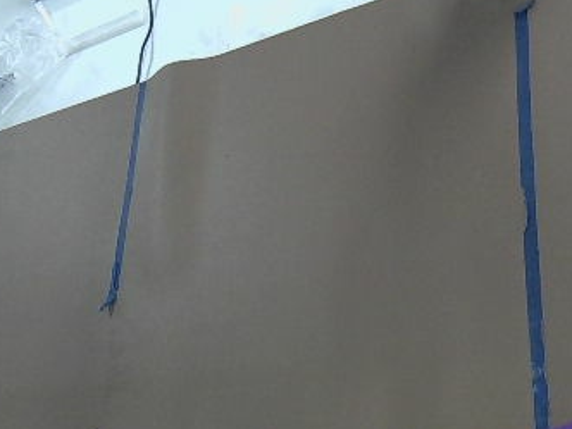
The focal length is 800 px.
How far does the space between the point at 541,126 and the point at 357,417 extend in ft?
0.815

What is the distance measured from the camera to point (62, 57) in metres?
1.154

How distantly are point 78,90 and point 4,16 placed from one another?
0.284 metres

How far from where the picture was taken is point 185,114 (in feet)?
2.624

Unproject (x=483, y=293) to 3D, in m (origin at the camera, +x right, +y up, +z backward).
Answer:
(0.137, -0.055, -0.546)

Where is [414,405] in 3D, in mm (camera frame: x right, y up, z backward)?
(89, -133, -543)

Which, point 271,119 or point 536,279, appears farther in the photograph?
point 271,119

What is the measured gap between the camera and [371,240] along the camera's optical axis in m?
0.617

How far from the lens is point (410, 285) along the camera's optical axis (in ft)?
1.908

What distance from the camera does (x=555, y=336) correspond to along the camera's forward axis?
505 mm

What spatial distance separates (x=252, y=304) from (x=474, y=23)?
0.946 feet

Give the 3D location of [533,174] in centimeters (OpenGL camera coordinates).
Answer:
(17.5, 2.8, -55.9)

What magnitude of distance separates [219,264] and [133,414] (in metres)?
0.150

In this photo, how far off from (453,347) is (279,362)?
0.147 meters

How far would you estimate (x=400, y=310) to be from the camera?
0.578 metres

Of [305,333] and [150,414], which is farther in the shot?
[150,414]

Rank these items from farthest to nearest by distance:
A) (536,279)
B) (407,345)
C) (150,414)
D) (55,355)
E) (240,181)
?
(55,355) > (240,181) > (150,414) > (407,345) > (536,279)

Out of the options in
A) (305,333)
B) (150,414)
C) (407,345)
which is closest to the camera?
(407,345)

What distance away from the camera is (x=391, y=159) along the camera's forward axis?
0.636m

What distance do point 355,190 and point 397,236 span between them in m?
0.061

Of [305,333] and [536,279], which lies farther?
[305,333]

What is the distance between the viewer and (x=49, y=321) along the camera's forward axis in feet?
2.622

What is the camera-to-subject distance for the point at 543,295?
520 millimetres
